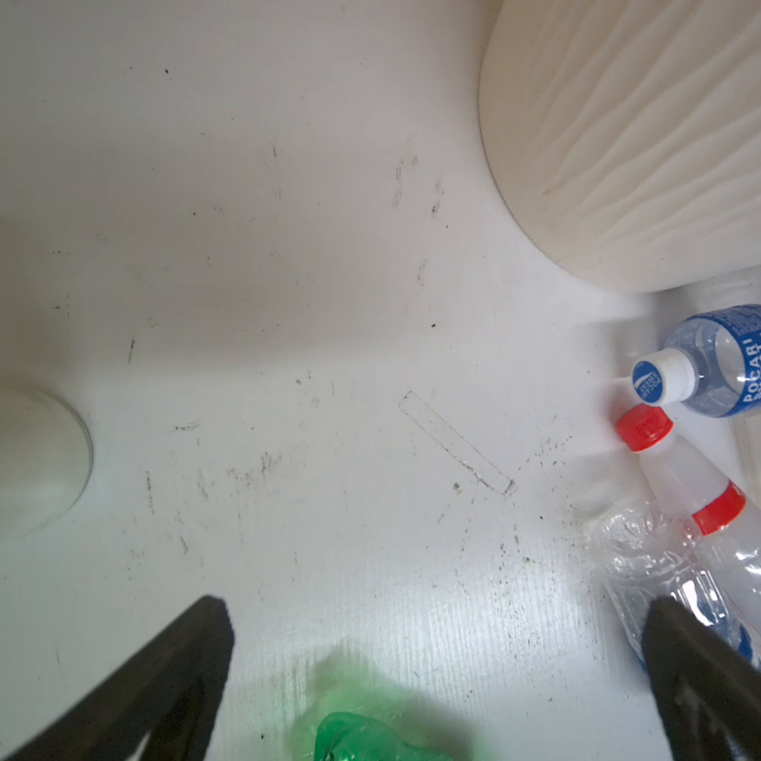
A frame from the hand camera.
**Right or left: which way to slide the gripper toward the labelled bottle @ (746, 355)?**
right

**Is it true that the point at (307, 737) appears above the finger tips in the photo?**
nope

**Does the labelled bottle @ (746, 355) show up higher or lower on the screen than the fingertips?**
higher

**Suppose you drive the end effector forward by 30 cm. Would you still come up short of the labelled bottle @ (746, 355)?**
nope

